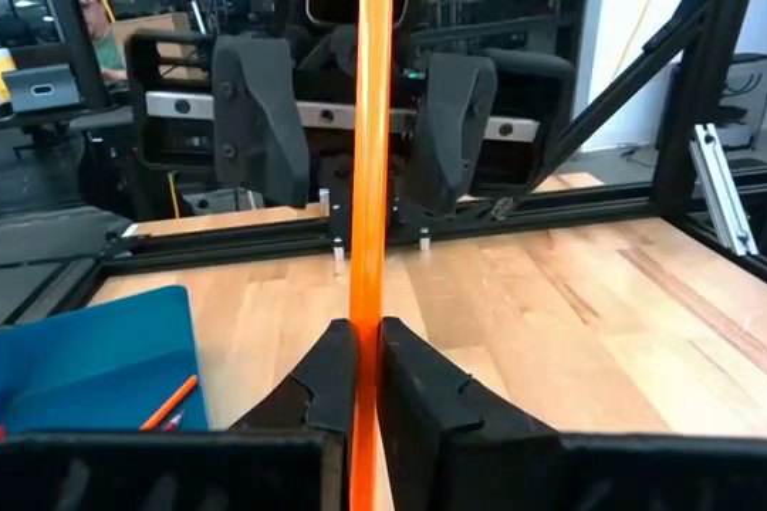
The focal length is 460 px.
For the fingers to line up with the pencil near (169, 405), the hand should shift 135 millimeters left.
Per the wrist feed, pointing the jaws at the pencil near (169, 405) needs a move down.
The pencil near (169, 405) sits 368 millimeters from the camera.
